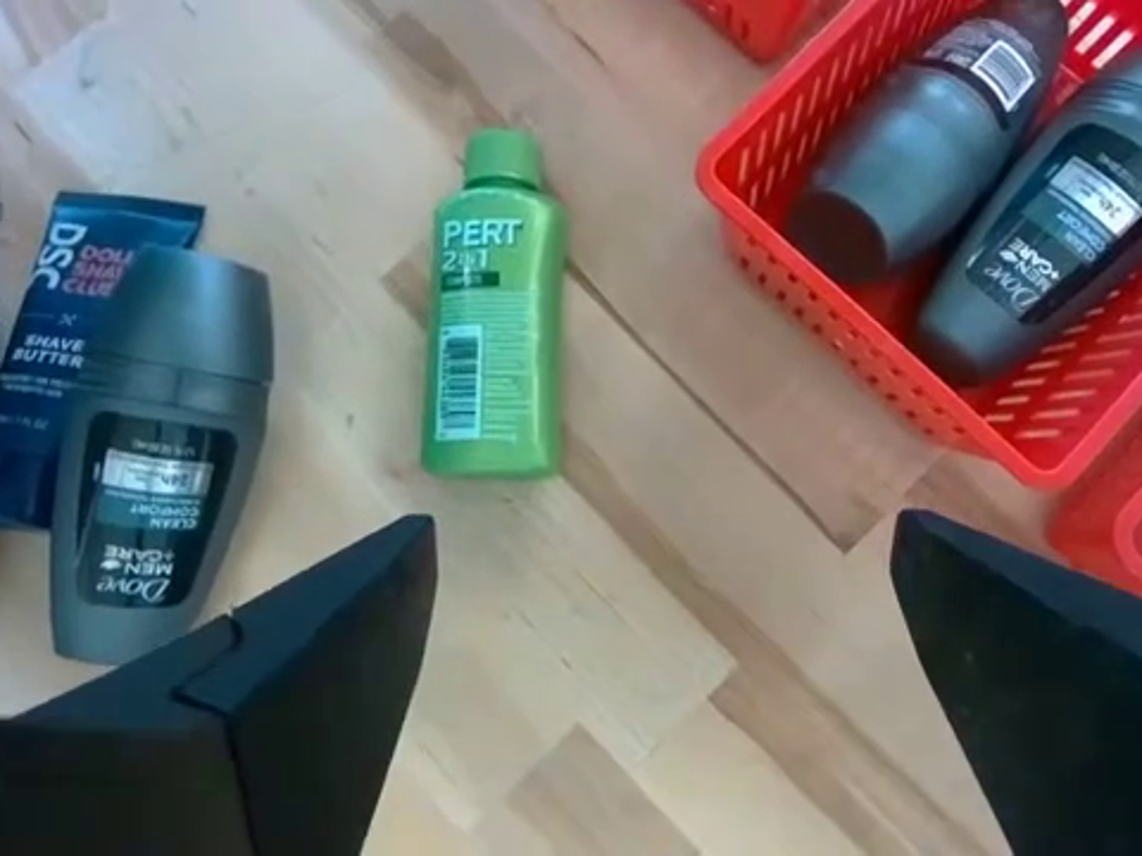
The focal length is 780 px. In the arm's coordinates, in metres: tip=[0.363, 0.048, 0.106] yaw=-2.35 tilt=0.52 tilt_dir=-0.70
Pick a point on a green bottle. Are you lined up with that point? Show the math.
Green bottle: at (498, 336)
Spot straight below the gripper: (666, 557)
Error right in the picture ≈ -0.044 m
Error up in the picture ≈ 0.058 m
Picture right, in the arm's axes = (cos(yaw), sin(yaw)) = (cos(-2.35), sin(-2.35)) = (-0.703, -0.711)
Picture up, in the arm's axes = (-sin(yaw), cos(yaw)) = (0.711, -0.703)
Move = error right × picture right + error up × picture up = -0.044 × (-0.703, -0.711) + 0.058 × (0.711, -0.703) = (0.072, -0.009) m
New position = tip + move = (0.363, 0.048) + (0.072, -0.009) = (0.435, 0.039) m
Distance to move = √(0.072² + (-0.009)²) = 0.073 m
Lined up (within 0.02 m)? 0.073 ≥ 0.02, so no
